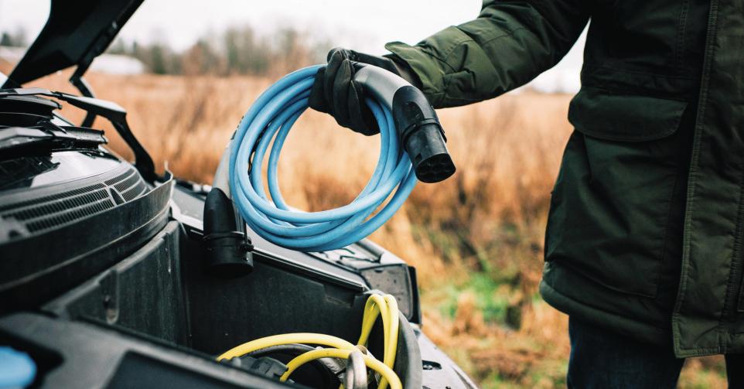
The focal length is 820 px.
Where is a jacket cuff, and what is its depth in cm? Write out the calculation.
Location: (421, 69)
Endpoints: (398, 42), (443, 99)
Size in pixels = √((443 − 398)² + (99 − 42)²) = 73 px
Actual size ≈ 11.1 cm
Distance = focal length × actual size ÷ size in pixels = 820 × 11.1 ÷ 73 = 124.7 cm
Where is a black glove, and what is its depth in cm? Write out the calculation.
Location: (349, 92)
Endpoints: (315, 110), (399, 59)
Size in pixels = √((399 − 315)² + (110 − 59)²) = 98 px
Actual size ≈ 14.3 cm
Distance = focal length × actual size ÷ size in pixels = 820 × 14.3 ÷ 98 = 119.7 cm
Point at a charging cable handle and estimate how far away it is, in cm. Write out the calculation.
Location: (411, 121)
Endpoints: (360, 63), (448, 177)
Size in pixels = √((448 − 360)² + (177 − 63)²) = 144 px
Actual size ≈ 19.4 cm
Distance = focal length × actual size ÷ size in pixels = 820 × 19.4 ÷ 144 = 110.5 cm
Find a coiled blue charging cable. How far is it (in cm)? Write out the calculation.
Location: (275, 207)
Endpoints: (235, 134), (390, 216)
Size in pixels = √((390 − 235)² + (216 − 134)²) = 175 px
Actual size ≈ 25.6 cm
Distance = focal length × actual size ÷ size in pixels = 820 × 25.6 ÷ 175 = 120.0 cm
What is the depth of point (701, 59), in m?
1.221
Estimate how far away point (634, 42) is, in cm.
127.2
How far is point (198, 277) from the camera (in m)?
1.236
